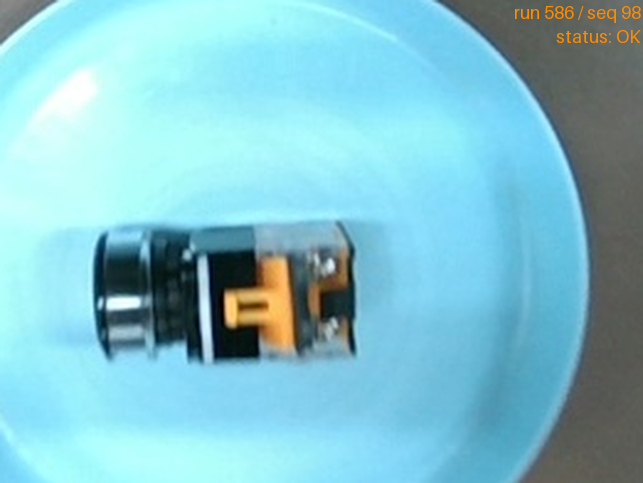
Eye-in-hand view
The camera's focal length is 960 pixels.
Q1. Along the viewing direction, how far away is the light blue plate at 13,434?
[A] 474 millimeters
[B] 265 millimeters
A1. B

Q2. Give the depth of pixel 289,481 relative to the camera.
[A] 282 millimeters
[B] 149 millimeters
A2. A

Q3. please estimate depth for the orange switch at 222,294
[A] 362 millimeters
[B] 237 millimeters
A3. B

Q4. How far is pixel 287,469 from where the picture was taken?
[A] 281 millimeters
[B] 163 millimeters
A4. A

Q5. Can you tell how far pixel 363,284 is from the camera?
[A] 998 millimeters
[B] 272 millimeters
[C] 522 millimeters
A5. B

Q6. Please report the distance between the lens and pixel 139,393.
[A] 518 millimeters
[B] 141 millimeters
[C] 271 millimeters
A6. C

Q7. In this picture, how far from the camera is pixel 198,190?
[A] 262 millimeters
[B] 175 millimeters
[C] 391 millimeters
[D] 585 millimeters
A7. A

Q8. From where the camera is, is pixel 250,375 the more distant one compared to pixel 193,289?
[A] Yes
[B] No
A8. A

